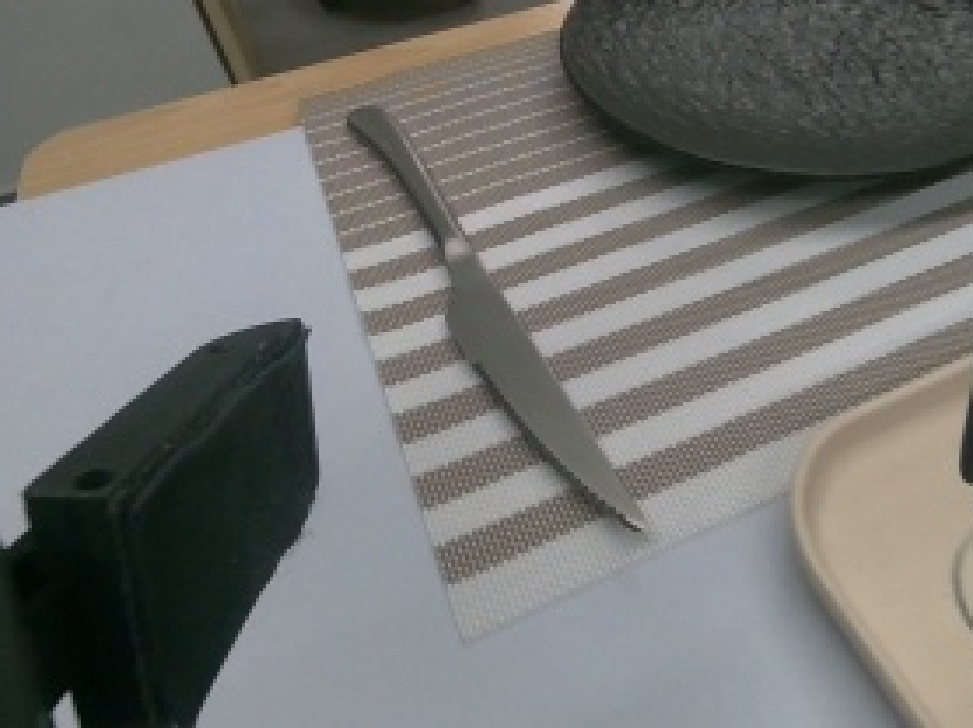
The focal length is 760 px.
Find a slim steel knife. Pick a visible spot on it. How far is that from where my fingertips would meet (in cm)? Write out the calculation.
Where the fingertips would meet: pixel (626, 356), depth ~ 11.4 cm
Slim steel knife: pixel (509, 348), depth ~ 23.6 cm
Ahead = object depth - fingertip depth = 23.6 - 11.4 = 12.2 cm
Right of the fingertips ~ -2.6 cm
Down from the fingertips ~ 0.5 cm
Distance = sqrt(ahead**2 + right**2 + down**2) = sqrt(12.2**2 + (-2.6)**2 + 0.5**2) = 12.5 cm
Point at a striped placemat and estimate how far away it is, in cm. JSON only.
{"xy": [799, 260], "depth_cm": 25.6}
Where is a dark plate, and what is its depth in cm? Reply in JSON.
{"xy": [824, 47], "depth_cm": 33.6}
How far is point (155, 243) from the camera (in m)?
0.289
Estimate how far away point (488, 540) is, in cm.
19.5
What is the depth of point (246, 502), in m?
0.077
